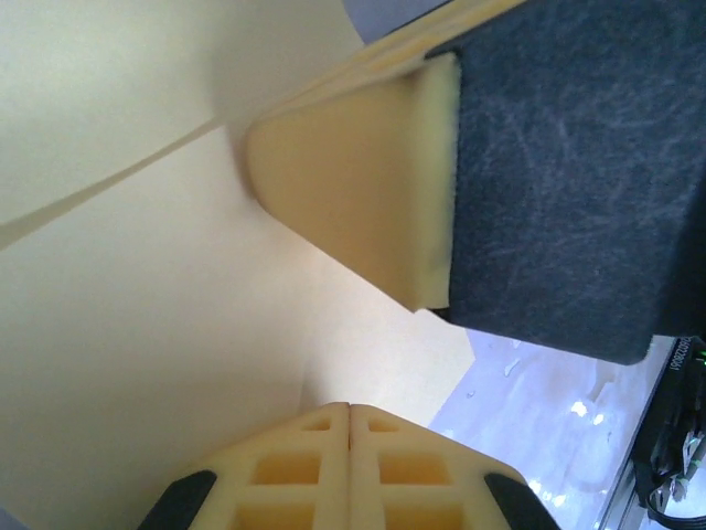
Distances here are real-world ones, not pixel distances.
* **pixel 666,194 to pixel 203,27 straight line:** 7.4 cm.
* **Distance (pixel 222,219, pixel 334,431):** 4.3 cm.
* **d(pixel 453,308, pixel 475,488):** 2.6 cm.
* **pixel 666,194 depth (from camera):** 5.1 cm.
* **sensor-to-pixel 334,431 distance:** 7.8 cm.
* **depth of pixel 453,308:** 6.0 cm.
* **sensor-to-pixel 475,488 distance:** 6.1 cm.
